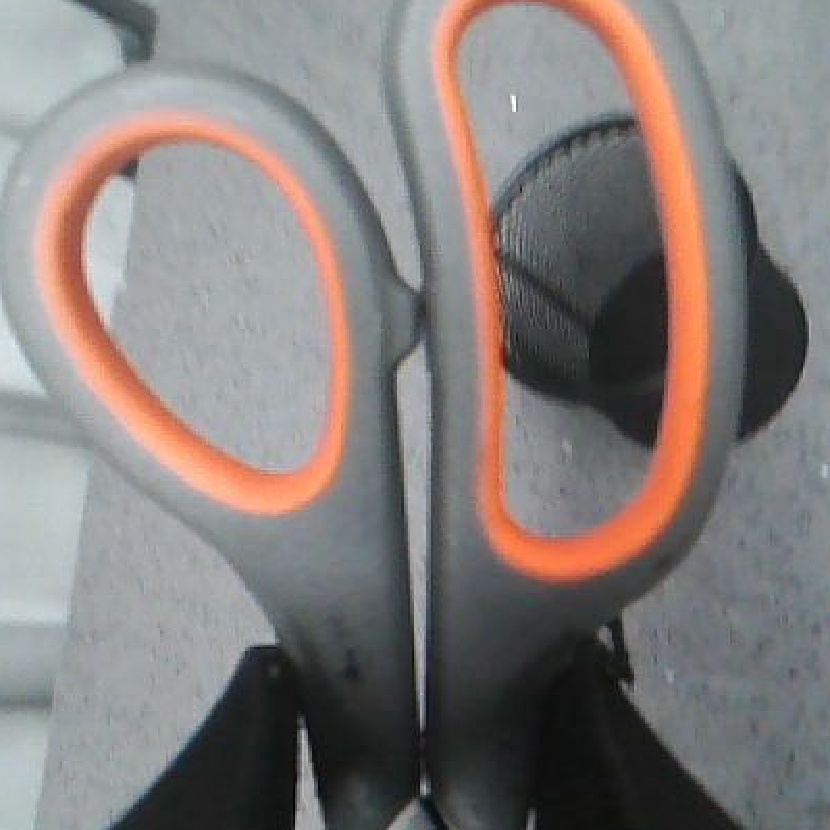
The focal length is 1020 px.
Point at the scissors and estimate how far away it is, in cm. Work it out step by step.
Position in the image: (423, 795)
Endpoints: (227, 559), (744, 273)
Size in the image = √((744 − 227)² + (559 − 273)²) = 591 px
Actual size ≈ 5.9 cm
Distance from the camera = focal length × actual size / size in the image = 1020 × 5.9 / 591 = 10.2 cm
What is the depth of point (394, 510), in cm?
10.2
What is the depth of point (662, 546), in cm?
10.3
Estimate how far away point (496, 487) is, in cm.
10.3
